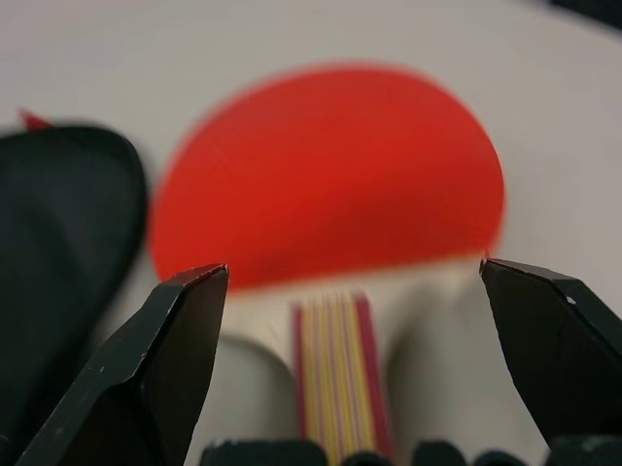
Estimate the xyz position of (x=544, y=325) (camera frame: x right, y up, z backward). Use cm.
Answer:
(4.7, -1.8, -7.5)

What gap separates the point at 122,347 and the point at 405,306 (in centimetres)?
9.0

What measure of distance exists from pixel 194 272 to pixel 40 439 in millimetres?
44

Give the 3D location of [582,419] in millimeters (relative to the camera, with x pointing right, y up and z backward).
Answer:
(48, -32, -65)

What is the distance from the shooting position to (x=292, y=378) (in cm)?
11.8

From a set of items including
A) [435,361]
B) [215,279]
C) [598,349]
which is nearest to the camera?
[598,349]

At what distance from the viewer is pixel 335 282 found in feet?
0.446

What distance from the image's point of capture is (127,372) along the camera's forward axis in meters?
0.057

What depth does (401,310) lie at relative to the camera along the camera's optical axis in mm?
126

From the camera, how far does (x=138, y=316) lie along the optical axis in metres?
0.068

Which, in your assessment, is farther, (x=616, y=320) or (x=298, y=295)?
(x=298, y=295)

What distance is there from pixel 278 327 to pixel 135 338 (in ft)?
0.230

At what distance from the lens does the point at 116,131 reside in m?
0.235

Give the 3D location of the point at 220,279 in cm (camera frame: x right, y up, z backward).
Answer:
(-2.1, -1.2, -9.6)

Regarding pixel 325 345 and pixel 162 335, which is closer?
pixel 162 335

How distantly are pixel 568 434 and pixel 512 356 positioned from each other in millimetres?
20

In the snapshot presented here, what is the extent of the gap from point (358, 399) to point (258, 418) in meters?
0.041

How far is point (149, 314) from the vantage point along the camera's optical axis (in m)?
0.068

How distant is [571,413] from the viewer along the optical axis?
6.7cm

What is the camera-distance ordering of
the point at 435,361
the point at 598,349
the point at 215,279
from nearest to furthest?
1. the point at 598,349
2. the point at 215,279
3. the point at 435,361

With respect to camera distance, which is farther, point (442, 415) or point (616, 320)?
point (442, 415)

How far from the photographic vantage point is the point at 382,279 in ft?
0.436
